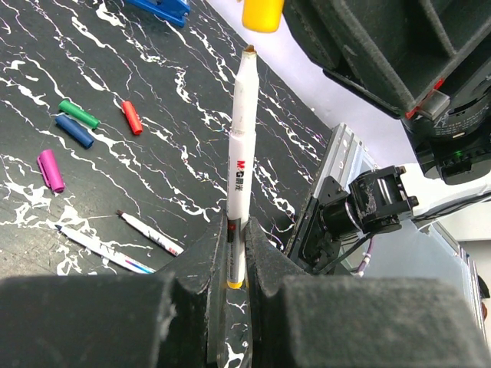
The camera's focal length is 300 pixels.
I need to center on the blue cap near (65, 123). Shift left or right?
left
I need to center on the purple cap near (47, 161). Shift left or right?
left
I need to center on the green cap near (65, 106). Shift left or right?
left
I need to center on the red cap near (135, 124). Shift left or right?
left
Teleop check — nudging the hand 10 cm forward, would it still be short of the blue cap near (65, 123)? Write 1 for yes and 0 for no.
1
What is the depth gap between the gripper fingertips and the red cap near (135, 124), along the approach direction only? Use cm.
21.1
